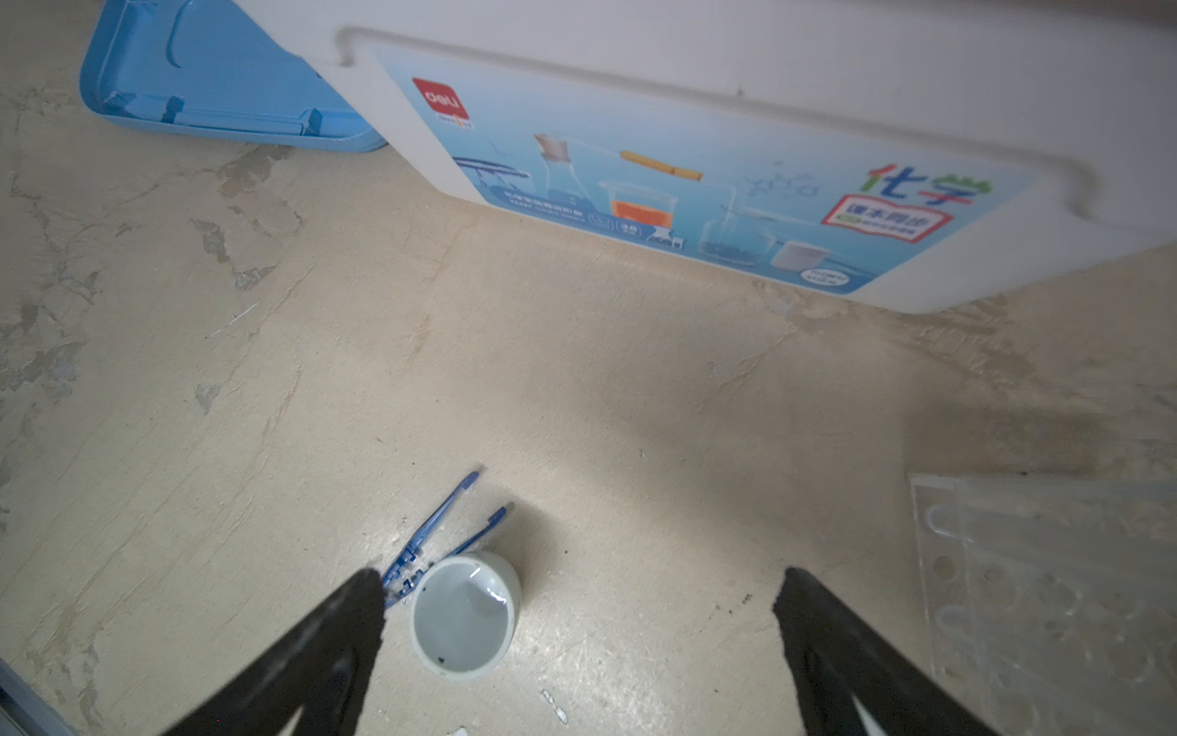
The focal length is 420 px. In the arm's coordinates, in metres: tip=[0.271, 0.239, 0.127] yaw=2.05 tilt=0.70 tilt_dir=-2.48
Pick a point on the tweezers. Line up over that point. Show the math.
Tweezers: pixel (426, 532)
Where the gripper would land: (610, 524)
Gap right in the picture ≈ -0.093 m
Gap up in the picture ≈ -0.005 m
Picture right, in the arm's axes = (cos(yaw), sin(yaw)) = (cos(2.05), sin(2.05)) = (-0.461, 0.887)
Picture up, in the arm's axes = (-sin(yaw), cos(yaw)) = (-0.887, -0.461)
Move = gap right × picture right + gap up × picture up = -0.093 × (-0.461, 0.887) + (-0.005) × (-0.887, -0.461) = (0.047, -0.080) m
Target = tip + move = (0.271, 0.239) + (0.047, -0.080) = (0.318, 0.159) m
Length of the move = √(0.047² + (-0.080)²) = 0.093 m
Already lined up (within 0.02 m)? 0.093 ≥ 0.02, so no
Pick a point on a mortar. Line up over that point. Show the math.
Mortar: pixel (463, 615)
Where the gripper would land: (610, 524)
Gap right in the picture ≈ -0.068 m
Gap up in the picture ≈ -0.037 m
Picture right, in the arm's axes = (cos(yaw), sin(yaw)) = (cos(2.05), sin(2.05)) = (-0.461, 0.887)
Picture up, in the arm's axes = (-sin(yaw), cos(yaw)) = (-0.887, -0.461)
Move = gap right × picture right + gap up × picture up = -0.068 × (-0.461, 0.887) + (-0.037) × (-0.887, -0.461) = (0.064, -0.043) m
Target = tip + move = (0.271, 0.239) + (0.064, -0.043) = (0.335, 0.196) m
Length of the move = √(0.064² + (-0.043)²) = 0.077 m
Already lined up (within 0.02 m)? 0.077 ≥ 0.02, so no
